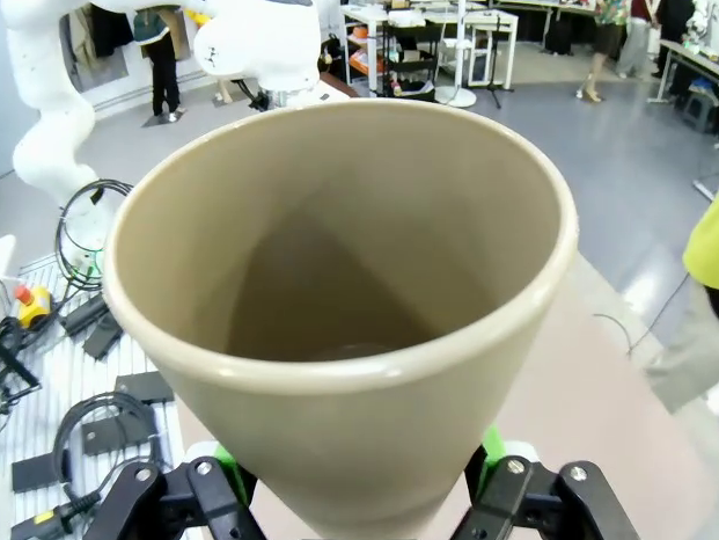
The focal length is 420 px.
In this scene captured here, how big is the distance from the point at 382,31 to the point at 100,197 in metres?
2.526

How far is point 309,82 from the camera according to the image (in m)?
0.517

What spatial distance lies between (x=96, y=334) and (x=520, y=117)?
3039 millimetres

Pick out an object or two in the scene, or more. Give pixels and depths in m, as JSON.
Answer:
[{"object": "tan cup", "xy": [336, 283], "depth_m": 0.144}]

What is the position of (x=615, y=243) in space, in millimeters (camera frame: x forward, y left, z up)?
(1901, -1323, 144)

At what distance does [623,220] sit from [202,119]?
120.40 inches

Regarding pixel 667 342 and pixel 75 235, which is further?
pixel 667 342

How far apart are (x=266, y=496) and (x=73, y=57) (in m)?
3.982

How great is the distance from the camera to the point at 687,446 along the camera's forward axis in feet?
1.306

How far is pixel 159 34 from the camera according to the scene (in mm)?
2639

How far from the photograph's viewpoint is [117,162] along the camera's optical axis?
2.682 metres

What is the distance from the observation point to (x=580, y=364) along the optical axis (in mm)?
506

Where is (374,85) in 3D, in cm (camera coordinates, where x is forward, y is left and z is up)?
(293.3, -11.2, 137.6)

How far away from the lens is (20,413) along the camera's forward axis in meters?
0.612

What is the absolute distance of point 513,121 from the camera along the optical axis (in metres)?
2.824

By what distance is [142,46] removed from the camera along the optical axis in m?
2.710

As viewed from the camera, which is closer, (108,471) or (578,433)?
(578,433)

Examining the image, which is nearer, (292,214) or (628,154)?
(292,214)
